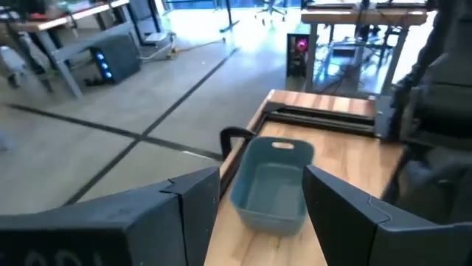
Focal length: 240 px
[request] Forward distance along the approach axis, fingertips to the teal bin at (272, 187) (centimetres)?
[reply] Around 37.2 centimetres forward.
